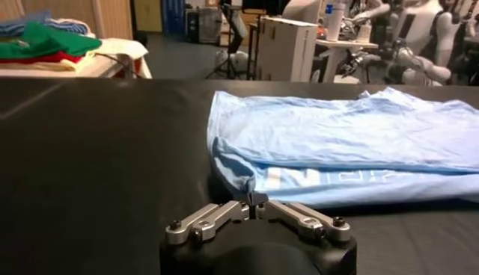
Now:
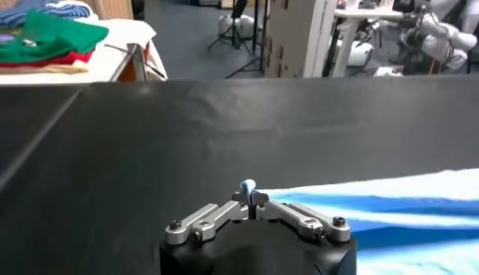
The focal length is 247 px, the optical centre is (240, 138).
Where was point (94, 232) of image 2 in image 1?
[44, 178]
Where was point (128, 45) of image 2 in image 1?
[118, 55]
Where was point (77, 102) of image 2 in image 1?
[57, 90]
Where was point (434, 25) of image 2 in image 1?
[410, 58]
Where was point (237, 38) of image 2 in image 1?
[232, 71]
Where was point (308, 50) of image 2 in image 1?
[293, 74]
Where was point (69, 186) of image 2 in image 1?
[30, 145]
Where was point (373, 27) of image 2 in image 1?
[357, 60]
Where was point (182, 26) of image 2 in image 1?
[181, 59]
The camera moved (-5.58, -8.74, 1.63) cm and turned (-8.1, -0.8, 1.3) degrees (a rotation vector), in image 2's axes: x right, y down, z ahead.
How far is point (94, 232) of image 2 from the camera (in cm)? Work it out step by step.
Same point in image 1: (44, 178)
Lens distortion: small
Without the rotation = (44, 178) rotated by (8.1, 0.8, -1.3) degrees = (53, 147)
Shift in y = 147 - 232 = -85 px
Pixels from centre = 147 - 138 = 9 px
Depth = (focal length * move down - pixels from centre * move ahead) / shift = (247 * (-8.74) - 9 * 1.63) / (-85) = (-2158.78 - 14.67) / (-85) = -2173.45 / (-85) = 25.6 cm
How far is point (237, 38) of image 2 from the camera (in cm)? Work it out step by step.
Same point in image 1: (232, 71)
Lens distortion: small
Without the rotation = (232, 71) rotated by (8.1, 0.8, -1.3) degrees = (233, 32)
Shift in y = 32 - 38 = -6 px, too small to triangulate
Depth by eye ≈ 335.2 cm
